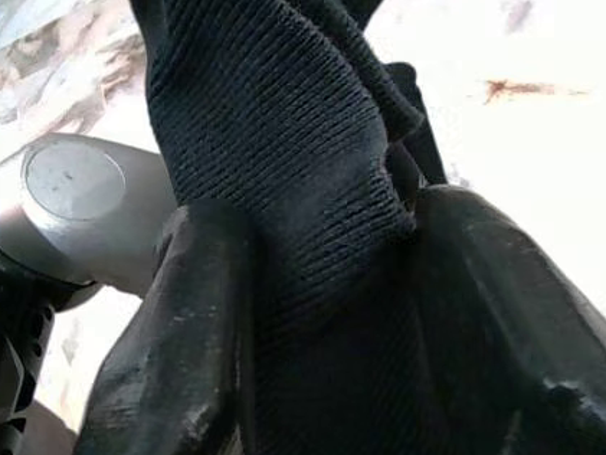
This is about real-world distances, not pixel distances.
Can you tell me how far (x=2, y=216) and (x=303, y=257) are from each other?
25.6cm

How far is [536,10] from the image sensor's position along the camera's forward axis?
45.26 inches

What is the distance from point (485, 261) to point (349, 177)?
27 mm

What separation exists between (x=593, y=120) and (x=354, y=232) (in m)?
1.01

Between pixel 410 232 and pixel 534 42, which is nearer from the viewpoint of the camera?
pixel 410 232

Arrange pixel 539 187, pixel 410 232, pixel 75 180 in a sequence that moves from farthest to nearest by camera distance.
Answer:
1. pixel 539 187
2. pixel 75 180
3. pixel 410 232

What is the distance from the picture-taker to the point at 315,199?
9.0cm

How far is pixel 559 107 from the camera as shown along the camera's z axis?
101.0 centimetres

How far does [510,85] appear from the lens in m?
1.07

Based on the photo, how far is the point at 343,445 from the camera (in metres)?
0.09

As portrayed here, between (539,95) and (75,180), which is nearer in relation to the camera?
(75,180)

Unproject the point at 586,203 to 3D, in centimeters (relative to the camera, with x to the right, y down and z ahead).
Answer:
(43.0, -3.5, 90.1)

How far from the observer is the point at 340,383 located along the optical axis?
0.09 meters

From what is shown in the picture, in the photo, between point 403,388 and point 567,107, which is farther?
point 567,107

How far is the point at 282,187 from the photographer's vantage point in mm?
92

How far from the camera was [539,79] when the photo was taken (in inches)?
41.67

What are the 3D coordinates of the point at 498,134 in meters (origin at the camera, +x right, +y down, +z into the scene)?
(0.338, -0.160, 1.029)

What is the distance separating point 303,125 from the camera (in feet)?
0.30

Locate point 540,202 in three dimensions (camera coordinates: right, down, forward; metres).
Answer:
(0.373, -0.039, 0.931)

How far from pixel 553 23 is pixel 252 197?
1186mm

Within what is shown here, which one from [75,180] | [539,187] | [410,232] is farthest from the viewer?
[539,187]

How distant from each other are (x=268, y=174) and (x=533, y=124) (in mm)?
1014
